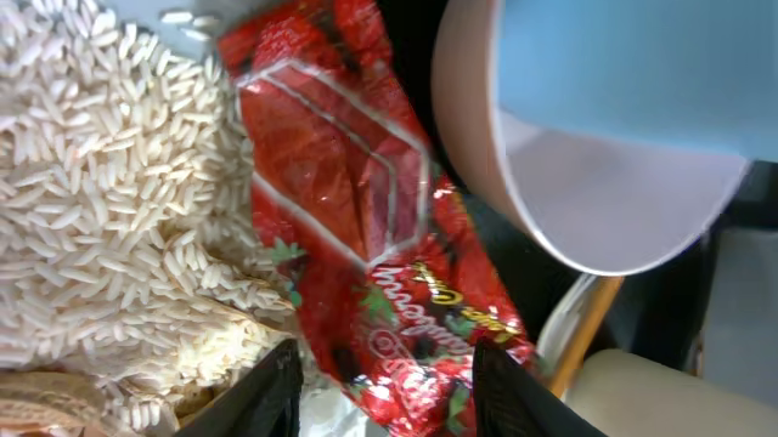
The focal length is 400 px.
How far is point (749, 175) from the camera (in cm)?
21.2
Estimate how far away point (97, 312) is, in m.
0.086
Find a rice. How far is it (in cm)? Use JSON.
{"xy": [99, 182], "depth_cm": 8.6}
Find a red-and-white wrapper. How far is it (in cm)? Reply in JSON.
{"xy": [364, 219], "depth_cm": 10.1}
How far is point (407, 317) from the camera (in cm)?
10.5
